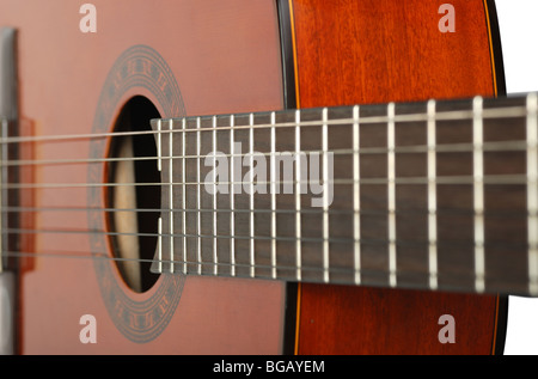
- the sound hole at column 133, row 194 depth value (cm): 40.9
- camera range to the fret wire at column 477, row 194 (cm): 28.0
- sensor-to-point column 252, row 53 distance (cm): 33.6
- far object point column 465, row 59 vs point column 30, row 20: point column 30, row 20
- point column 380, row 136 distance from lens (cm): 29.7
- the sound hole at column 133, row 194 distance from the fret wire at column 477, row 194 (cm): 18.0
